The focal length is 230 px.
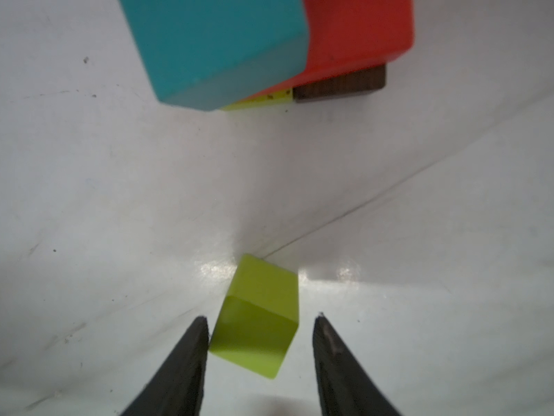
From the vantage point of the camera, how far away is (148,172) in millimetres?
107

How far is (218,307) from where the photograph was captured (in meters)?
0.128

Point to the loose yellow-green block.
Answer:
(260, 288)

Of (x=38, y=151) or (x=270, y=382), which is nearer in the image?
(x=38, y=151)

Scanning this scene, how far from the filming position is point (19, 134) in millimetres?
106

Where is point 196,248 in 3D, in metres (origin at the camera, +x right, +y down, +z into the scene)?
(-0.042, 0.019, 0.118)

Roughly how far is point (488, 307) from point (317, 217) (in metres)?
0.086

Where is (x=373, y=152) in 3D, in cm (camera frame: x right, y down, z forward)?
(3.9, -2.2, 9.9)

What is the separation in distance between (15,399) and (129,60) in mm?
250

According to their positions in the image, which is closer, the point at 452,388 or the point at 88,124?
the point at 88,124

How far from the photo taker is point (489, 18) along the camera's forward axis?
83 millimetres

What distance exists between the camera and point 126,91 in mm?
97

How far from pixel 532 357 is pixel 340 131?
0.439 ft

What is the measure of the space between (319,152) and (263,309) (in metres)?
0.063

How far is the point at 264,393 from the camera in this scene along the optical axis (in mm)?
143

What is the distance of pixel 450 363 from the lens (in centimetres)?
12.6

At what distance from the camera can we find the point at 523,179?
98 mm
